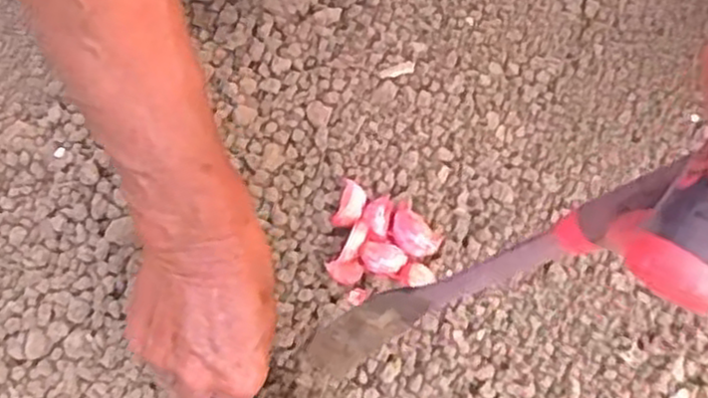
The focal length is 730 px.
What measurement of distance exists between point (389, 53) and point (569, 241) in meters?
0.30

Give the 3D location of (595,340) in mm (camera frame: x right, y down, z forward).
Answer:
(148, 87, 516)

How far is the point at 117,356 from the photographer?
1.521 ft

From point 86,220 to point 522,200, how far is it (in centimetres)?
29.5

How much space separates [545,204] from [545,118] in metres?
0.06

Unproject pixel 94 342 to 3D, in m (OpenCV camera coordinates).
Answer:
(-0.168, 0.093, 0.462)

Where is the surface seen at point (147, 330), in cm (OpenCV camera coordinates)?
(-11.2, 7.1, 39.2)

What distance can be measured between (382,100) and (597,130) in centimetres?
14.8

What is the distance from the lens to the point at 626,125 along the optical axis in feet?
1.80

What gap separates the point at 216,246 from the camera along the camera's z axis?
38.0 centimetres

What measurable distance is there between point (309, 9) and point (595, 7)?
0.688 ft

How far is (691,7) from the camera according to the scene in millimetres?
575

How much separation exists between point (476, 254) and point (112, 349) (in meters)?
0.25

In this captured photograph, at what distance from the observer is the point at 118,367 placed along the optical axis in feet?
1.52

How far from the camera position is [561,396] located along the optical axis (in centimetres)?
50.2

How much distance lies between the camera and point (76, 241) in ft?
1.55

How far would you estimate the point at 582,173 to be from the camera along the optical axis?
53.9 centimetres

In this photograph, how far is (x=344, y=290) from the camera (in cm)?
49.6
